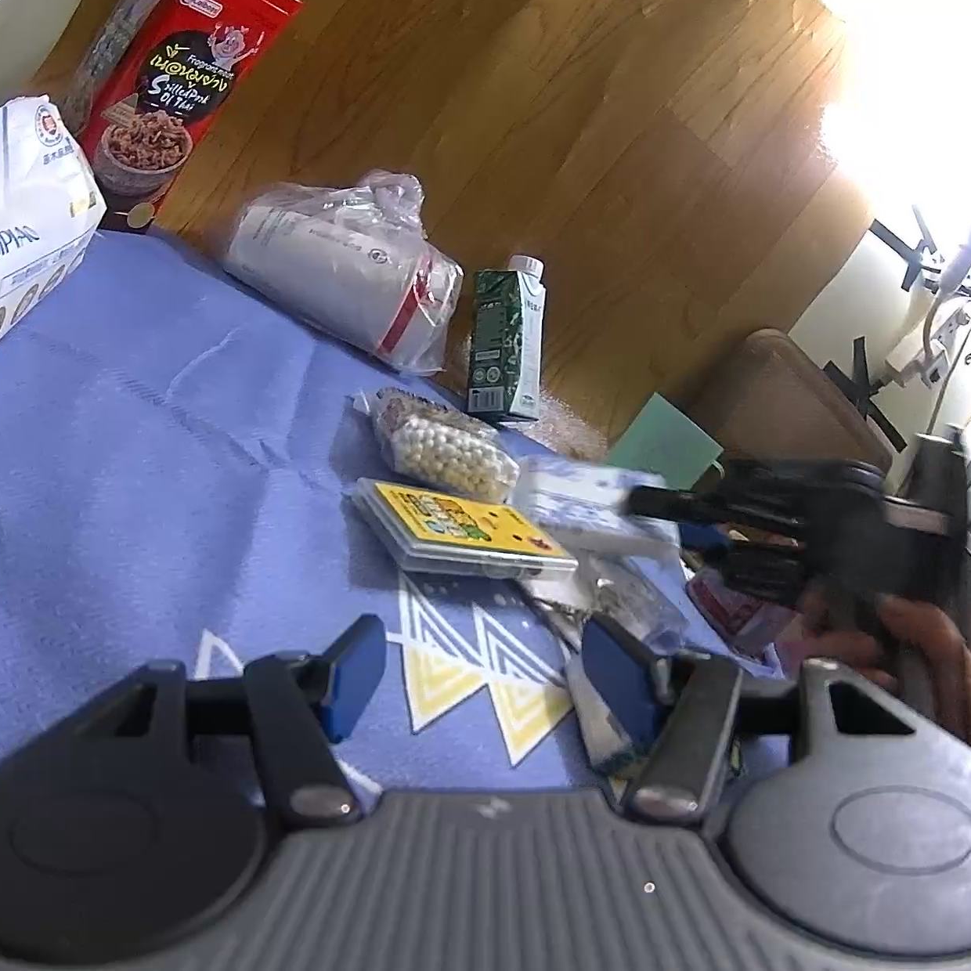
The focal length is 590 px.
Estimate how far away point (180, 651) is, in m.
0.129
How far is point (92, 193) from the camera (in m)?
0.184
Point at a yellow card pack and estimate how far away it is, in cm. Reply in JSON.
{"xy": [463, 533], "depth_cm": 23.7}
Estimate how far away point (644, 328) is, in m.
0.533
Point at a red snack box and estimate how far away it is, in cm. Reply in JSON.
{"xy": [174, 102], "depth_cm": 25.3}
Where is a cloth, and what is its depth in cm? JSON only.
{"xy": [88, 502], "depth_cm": 14.1}
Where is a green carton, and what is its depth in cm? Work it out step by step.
Position in the image: (507, 337)
Opposite edges: (470, 337), (543, 342)
Apparent size = √((543 − 470)² + (342 − 337)²) = 73 px
Actual size ≈ 5.8 cm
Depth = focal length × actual size / apparent size = 590 × 5.8 / 73 = 46.9 cm
